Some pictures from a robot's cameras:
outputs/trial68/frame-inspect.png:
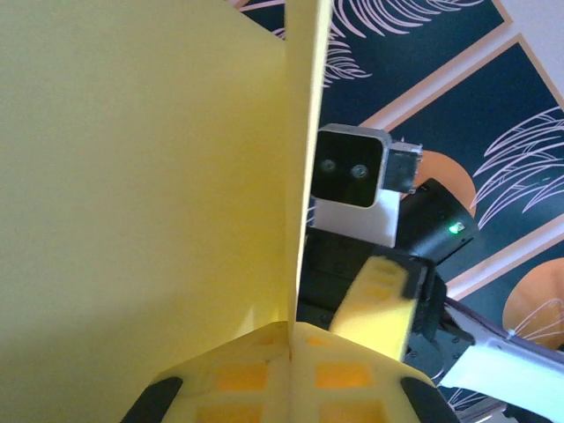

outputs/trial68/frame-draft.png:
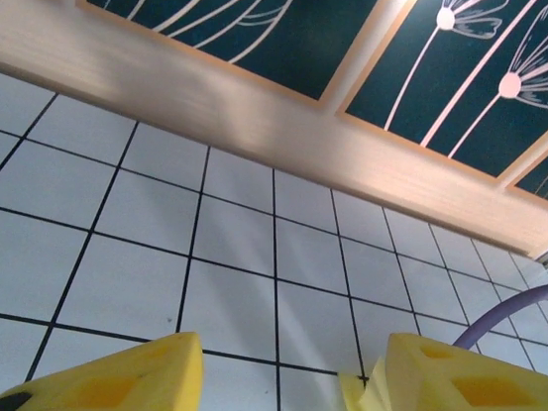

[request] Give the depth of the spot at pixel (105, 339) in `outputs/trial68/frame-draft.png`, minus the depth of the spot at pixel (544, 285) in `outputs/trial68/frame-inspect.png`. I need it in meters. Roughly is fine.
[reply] -0.27 meters
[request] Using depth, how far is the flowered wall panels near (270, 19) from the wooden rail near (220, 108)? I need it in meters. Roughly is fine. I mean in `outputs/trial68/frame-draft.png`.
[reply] Approximately 0.14 meters
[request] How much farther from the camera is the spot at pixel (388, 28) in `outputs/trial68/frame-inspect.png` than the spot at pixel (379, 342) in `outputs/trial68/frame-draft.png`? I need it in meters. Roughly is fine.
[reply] 0.16 meters
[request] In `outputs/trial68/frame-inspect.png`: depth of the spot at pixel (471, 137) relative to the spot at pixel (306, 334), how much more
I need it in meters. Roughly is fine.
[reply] Approximately 0.50 meters
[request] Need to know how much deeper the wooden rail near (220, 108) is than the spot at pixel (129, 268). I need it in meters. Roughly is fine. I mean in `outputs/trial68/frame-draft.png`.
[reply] Approximately 0.17 meters
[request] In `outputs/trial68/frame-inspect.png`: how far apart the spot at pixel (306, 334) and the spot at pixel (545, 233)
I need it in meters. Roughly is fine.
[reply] Approximately 0.65 meters
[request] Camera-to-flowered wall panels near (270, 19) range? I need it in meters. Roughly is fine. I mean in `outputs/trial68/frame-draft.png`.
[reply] Approximately 0.47 meters
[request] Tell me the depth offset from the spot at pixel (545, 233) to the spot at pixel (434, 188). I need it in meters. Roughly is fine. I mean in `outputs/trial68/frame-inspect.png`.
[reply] Approximately -0.31 meters
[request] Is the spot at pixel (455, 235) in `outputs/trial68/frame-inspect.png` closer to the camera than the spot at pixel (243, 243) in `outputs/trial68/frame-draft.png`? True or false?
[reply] True
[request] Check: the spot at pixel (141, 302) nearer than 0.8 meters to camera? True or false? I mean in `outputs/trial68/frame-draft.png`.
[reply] True
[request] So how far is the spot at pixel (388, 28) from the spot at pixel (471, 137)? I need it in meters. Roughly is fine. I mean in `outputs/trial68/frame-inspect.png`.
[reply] Approximately 0.24 meters
